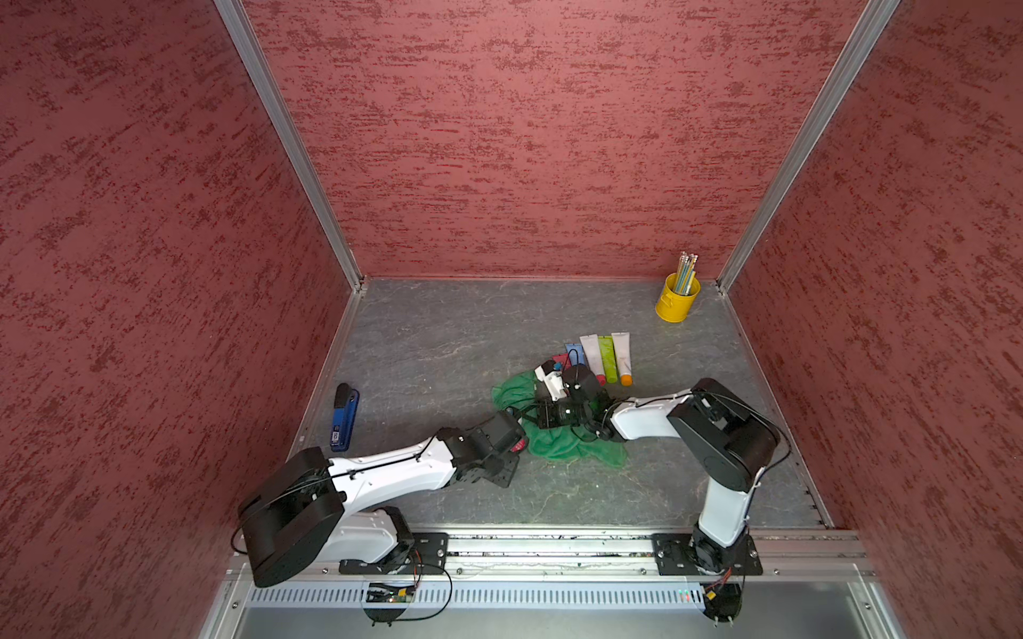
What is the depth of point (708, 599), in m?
0.72
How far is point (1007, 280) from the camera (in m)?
0.54
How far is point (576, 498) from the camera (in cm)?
82.7
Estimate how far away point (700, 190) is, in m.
1.02
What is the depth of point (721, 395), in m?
0.54
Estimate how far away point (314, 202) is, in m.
1.02
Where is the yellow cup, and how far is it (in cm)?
(672, 306), 108.1 cm
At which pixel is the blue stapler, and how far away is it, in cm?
(347, 399), 93.8 cm
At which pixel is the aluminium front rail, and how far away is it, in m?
(679, 550), 0.754 m
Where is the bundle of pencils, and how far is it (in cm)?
(686, 269), 105.9 cm
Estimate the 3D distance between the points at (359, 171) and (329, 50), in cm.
26.5
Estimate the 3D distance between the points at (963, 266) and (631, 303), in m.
0.68
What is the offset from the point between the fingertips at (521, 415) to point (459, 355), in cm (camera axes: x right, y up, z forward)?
-17.3, 12.6, 13.9
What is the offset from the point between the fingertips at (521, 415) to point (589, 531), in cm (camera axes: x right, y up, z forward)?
13.9, -20.4, -12.9
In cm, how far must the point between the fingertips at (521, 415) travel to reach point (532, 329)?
28.4
